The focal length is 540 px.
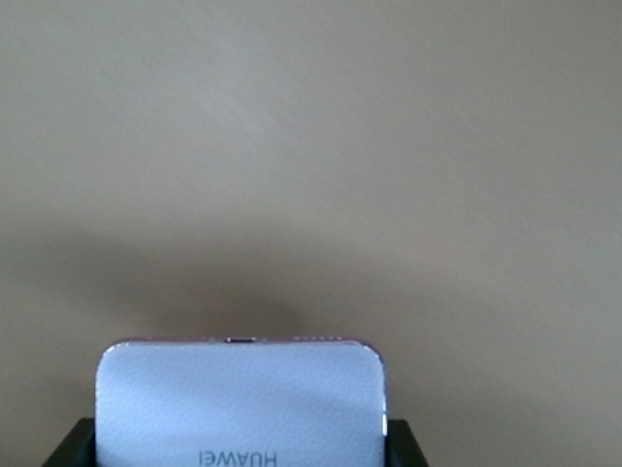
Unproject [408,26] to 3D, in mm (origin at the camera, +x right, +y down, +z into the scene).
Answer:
(40, -86, 227)

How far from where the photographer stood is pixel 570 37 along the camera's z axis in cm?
23.6

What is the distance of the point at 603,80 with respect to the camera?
0.239 metres

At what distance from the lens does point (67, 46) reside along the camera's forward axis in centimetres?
21.1

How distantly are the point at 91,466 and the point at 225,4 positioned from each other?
0.577 feet

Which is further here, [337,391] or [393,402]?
[393,402]

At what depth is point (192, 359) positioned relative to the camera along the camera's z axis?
0.136 m

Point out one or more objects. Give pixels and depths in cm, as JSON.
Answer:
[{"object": "small squarish pale lilac phone", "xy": [241, 444], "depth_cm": 13.3}]

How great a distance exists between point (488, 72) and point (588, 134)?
0.173 feet

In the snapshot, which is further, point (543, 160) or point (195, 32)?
point (543, 160)

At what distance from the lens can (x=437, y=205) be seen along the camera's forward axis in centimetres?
23.6

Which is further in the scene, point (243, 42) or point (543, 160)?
point (543, 160)

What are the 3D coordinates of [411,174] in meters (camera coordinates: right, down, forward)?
(0.043, -0.025, 0.234)

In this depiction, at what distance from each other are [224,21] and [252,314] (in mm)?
123

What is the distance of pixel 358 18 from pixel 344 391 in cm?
15.7

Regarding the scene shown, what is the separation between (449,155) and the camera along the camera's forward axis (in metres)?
0.235

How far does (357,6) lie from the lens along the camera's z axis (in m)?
0.223

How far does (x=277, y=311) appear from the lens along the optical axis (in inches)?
9.17
